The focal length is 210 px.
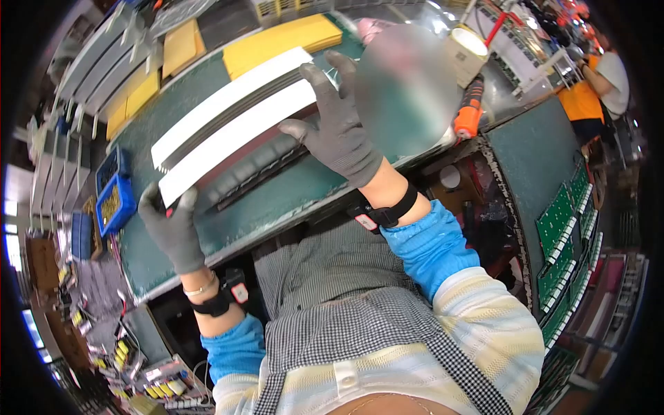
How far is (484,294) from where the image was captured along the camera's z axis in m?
0.180

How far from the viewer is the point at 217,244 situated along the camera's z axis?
342 millimetres

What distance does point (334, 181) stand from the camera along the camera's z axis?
357mm

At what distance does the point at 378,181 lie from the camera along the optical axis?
274 mm

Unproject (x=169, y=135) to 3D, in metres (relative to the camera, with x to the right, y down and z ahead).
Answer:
(-0.258, -0.111, 0.254)

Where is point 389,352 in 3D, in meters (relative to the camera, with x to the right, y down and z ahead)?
(0.063, 0.157, 0.179)

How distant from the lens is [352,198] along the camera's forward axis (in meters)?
0.376

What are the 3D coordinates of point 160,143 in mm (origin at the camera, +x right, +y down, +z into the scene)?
(-277, -101, 255)

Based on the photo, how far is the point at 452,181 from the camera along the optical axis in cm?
76.3

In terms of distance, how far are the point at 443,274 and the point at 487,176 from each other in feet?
2.056

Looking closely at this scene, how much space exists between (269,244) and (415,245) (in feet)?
1.092

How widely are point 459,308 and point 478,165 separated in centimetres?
65.3

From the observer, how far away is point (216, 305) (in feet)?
0.877

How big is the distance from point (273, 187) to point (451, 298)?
32.3 centimetres

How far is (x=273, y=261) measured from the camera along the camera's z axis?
46.5 centimetres

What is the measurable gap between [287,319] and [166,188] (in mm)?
258

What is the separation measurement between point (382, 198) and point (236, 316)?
302 millimetres

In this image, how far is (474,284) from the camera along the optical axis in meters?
0.200
